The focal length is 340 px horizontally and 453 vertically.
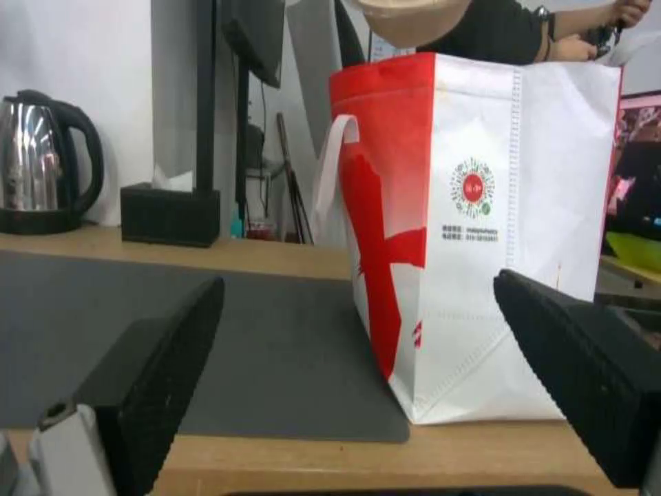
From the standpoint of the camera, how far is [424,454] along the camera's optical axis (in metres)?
0.318

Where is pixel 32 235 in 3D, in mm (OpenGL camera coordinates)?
(-673, 24, -749)

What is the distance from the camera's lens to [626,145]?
124.6cm

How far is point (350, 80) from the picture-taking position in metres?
0.359

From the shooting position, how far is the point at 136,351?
8.1 centimetres

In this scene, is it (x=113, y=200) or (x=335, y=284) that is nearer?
(x=335, y=284)

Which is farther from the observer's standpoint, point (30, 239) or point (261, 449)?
point (30, 239)

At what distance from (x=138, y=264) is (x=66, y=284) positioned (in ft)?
0.425

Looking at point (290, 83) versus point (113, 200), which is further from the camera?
point (290, 83)

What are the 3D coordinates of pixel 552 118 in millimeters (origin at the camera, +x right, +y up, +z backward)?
(212, 95, -323)

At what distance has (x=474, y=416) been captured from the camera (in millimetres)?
353

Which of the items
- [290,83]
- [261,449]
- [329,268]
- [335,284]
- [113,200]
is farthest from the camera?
[290,83]

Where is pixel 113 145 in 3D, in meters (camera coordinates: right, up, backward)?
(-0.567, 0.203, -0.866)

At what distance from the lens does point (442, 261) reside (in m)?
0.330

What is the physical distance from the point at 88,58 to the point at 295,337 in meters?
0.783

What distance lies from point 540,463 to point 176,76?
1047mm

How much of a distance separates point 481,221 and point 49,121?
0.902 m

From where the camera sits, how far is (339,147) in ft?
1.184

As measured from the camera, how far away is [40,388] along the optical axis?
33.9 centimetres

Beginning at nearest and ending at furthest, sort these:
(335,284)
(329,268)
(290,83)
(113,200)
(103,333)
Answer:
1. (103,333)
2. (335,284)
3. (329,268)
4. (113,200)
5. (290,83)

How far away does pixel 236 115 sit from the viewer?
144.7 cm

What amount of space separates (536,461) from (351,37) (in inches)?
71.38

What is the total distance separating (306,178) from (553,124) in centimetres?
275.4
